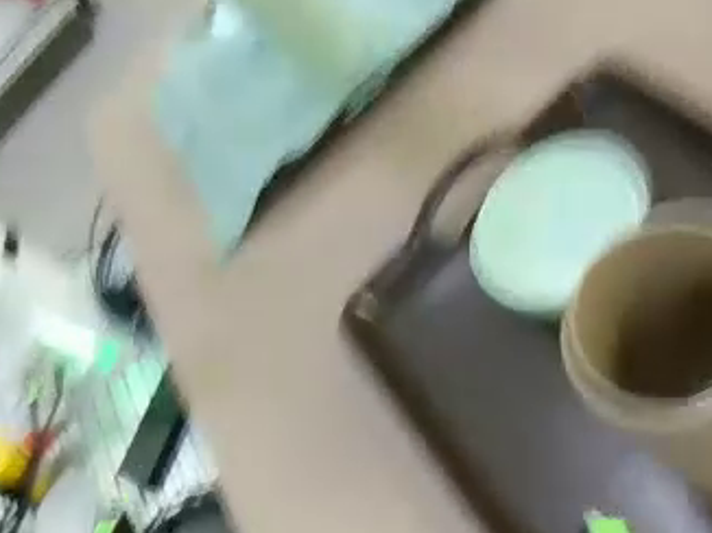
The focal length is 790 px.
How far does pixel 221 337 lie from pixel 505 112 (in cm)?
31.4

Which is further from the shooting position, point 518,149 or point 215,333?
point 215,333

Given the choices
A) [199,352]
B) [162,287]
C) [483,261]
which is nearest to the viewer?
[483,261]

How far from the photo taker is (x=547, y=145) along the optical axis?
22.97 inches

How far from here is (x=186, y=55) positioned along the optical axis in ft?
3.16

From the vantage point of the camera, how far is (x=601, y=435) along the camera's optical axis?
1.486 ft

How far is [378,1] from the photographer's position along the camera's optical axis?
2.591 feet

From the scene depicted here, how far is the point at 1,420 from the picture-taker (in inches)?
42.85

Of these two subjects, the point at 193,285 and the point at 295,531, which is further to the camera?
the point at 193,285

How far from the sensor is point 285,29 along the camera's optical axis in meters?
0.71

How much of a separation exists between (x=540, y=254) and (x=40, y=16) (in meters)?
4.16

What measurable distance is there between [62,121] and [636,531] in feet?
11.33

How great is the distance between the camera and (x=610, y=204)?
47.2 centimetres

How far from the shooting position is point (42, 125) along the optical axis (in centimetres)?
354.2

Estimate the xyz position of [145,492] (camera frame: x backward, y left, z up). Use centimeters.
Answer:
(-85.7, 24.1, -25.6)

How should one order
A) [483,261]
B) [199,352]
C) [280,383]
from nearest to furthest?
[483,261]
[280,383]
[199,352]

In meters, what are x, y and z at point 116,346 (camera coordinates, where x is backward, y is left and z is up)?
(-1.018, 0.318, -0.104)

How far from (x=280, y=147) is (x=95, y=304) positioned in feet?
1.41

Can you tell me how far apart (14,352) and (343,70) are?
592 millimetres

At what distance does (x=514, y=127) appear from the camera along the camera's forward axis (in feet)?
2.04

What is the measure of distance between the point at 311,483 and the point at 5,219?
3.12 meters

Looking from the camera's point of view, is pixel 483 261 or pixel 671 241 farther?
pixel 483 261

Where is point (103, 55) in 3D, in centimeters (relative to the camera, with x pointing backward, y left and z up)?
(-353.2, 118.4, 100.4)
